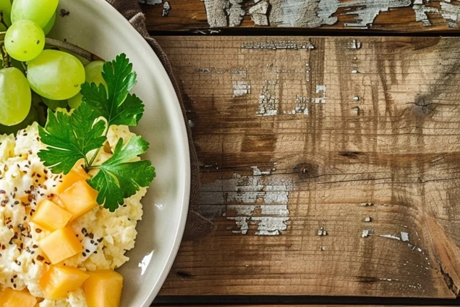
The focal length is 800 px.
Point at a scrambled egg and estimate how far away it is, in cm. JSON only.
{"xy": [14, 236], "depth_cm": 41.2}
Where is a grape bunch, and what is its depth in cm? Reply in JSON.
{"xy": [8, 48], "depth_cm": 39.9}
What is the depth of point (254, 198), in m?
0.472
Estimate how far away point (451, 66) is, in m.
0.477
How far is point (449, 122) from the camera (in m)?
0.477
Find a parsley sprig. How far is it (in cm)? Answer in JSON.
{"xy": [94, 132], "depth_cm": 40.3}
